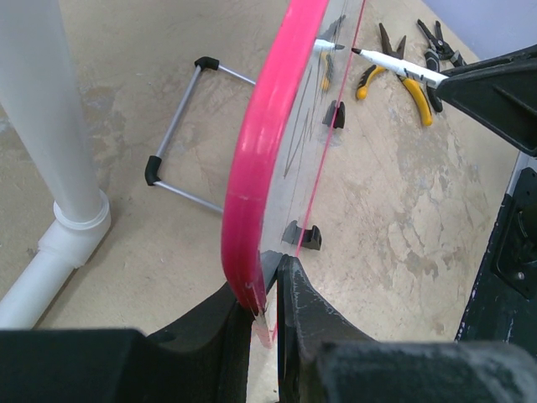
[INFO] remaining stroke from the fingertips to the marker at 402,67: 16 centimeters
[INFO] the marker at 402,67 lateral offset from the gripper axis: Right by 9 centimeters
[INFO] the white pipe at 12,28 L/R of the jaws: Left
